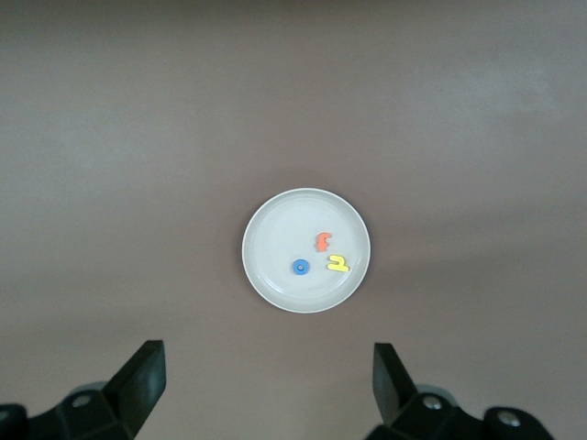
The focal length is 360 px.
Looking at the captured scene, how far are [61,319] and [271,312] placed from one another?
1.132 feet

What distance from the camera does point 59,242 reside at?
56.0 centimetres

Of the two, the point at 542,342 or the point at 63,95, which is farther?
the point at 542,342

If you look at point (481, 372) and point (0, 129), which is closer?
point (0, 129)

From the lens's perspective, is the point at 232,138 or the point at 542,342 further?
the point at 542,342

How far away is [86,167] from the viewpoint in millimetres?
544

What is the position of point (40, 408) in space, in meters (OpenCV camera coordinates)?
(-0.436, 0.320, 0.602)

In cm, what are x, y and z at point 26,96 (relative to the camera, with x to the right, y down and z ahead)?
(-40.3, -18.7, 52.6)

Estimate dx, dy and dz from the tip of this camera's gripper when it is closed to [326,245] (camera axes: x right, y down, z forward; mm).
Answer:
(60, -22, 404)

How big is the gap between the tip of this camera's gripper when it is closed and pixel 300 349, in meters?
0.461

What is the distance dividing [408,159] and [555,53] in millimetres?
272

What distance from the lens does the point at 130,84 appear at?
20.76 inches

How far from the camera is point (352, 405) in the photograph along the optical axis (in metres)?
0.614

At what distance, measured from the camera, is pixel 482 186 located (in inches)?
22.19

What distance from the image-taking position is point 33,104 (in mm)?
528

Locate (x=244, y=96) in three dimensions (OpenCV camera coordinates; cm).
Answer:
(-7.7, -18.8, 53.4)

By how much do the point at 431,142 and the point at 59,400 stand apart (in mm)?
752

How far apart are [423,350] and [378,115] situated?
0.399 meters

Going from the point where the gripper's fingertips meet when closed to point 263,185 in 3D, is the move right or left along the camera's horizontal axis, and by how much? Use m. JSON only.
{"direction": "left", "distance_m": 0.039}

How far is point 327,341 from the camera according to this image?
1.955 ft

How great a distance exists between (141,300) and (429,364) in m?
0.497

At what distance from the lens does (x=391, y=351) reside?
0.450ft

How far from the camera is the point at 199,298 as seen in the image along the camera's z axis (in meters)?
0.580

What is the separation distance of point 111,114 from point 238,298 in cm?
34.7

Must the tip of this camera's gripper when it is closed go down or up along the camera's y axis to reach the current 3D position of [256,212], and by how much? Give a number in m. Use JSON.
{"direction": "up", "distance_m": 0.074}
